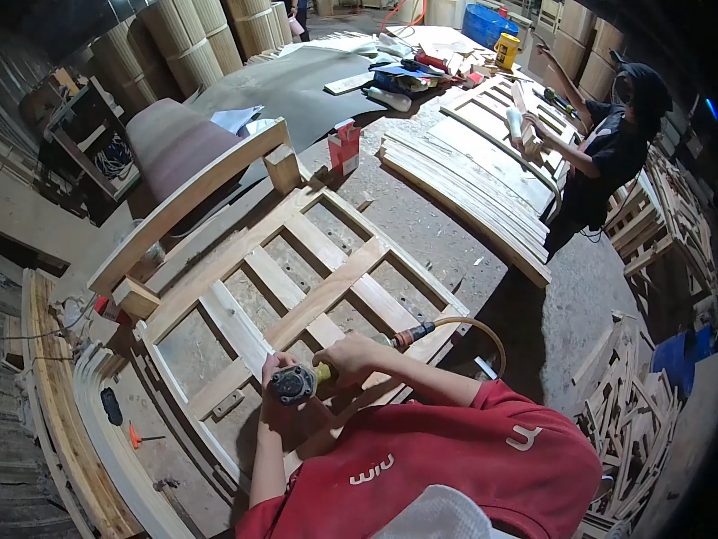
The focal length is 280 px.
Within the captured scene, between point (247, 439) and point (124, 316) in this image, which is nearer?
point (247, 439)

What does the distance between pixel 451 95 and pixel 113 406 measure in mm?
1755

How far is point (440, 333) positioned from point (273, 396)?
1.181ft

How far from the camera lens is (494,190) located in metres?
0.74

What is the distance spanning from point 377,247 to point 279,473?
510 mm

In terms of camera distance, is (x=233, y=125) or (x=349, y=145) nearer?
(x=349, y=145)

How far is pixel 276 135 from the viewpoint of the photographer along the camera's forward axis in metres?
0.60

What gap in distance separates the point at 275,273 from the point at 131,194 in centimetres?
192.2

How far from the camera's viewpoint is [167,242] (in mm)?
672

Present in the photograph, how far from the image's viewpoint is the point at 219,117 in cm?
95.4

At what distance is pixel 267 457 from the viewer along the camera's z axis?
0.34m

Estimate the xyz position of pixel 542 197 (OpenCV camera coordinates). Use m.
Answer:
(0.658, -0.253, 0.795)

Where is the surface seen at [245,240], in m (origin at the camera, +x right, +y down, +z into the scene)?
(-0.283, -0.075, 0.649)

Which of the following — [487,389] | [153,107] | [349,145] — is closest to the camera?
[487,389]

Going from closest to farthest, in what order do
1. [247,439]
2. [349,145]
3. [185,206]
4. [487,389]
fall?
[487,389] → [247,439] → [185,206] → [349,145]

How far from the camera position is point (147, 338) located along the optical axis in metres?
0.53

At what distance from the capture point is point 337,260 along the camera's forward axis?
623mm

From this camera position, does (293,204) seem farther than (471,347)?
No

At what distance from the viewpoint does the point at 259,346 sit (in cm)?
54.0

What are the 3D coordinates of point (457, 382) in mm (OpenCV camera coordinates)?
(145, 157, 352)

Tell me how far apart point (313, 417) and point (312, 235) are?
40.9 centimetres

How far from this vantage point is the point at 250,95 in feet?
3.07

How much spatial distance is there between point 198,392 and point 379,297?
460 mm
